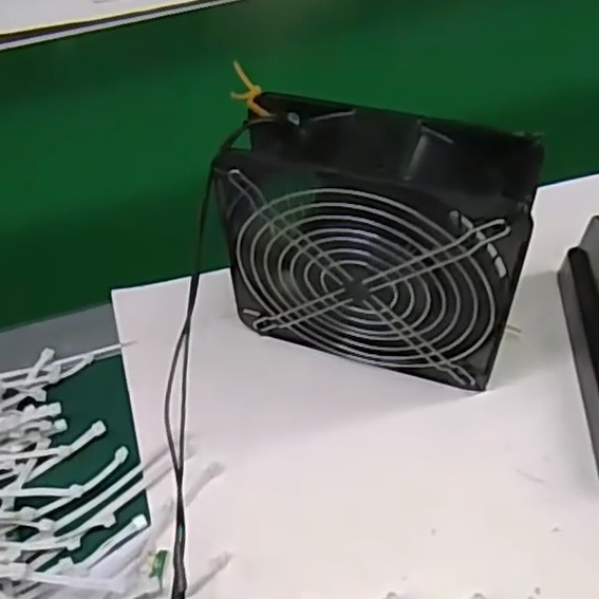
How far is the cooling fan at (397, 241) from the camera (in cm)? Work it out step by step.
Edge pixels: (213, 178), (530, 241)
Real size ~ 17.5 cm
Apparent size = sqrt((530 - 213)**2 + (241 - 178)**2) = 323 px
Focal length ~ 710 px
Distance = focal length * real size / apparent size = 710 * 17.5 / 323 = 38.5 cm
